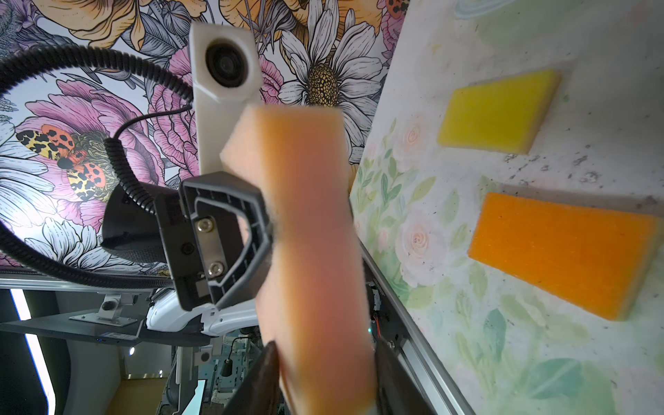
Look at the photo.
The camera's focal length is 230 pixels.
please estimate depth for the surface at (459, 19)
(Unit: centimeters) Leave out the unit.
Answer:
34.7
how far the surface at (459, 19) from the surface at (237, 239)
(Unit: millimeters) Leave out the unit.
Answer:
442
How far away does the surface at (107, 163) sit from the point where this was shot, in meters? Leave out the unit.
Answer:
0.523
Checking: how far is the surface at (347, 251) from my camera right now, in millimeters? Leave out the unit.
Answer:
74
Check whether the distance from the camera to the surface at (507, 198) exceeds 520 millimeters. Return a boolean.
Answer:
false
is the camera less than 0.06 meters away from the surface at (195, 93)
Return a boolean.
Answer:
false
